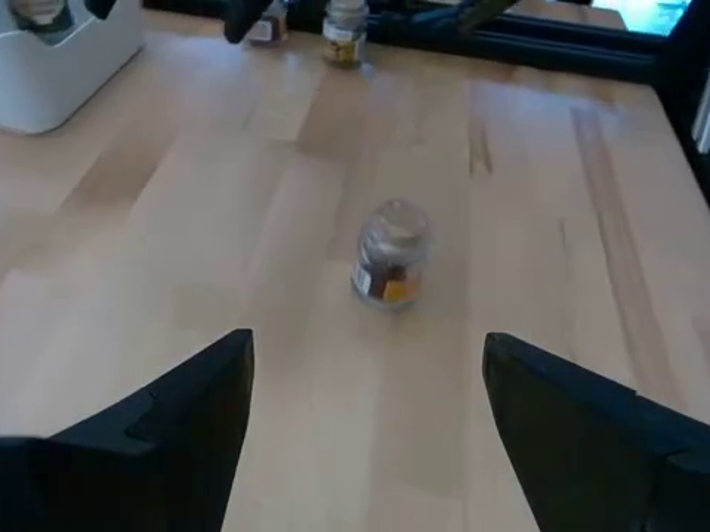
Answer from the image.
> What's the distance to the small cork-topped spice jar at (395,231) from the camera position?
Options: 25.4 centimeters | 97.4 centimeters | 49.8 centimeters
25.4 centimeters
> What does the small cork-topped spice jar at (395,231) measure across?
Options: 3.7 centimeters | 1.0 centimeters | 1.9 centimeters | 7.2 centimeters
3.7 centimeters
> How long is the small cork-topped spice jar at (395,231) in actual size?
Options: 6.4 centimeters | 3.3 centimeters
6.4 centimeters
